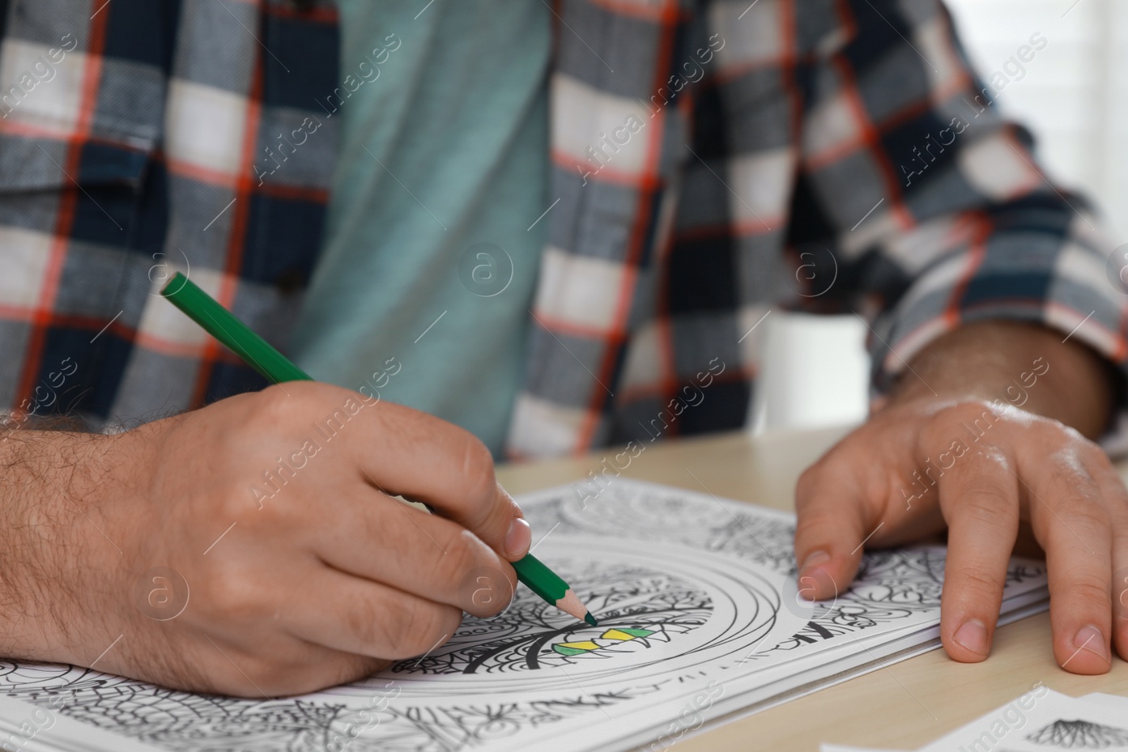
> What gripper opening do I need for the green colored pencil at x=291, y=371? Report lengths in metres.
~0.008 metres
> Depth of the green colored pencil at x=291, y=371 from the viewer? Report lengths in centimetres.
~46.1 centimetres
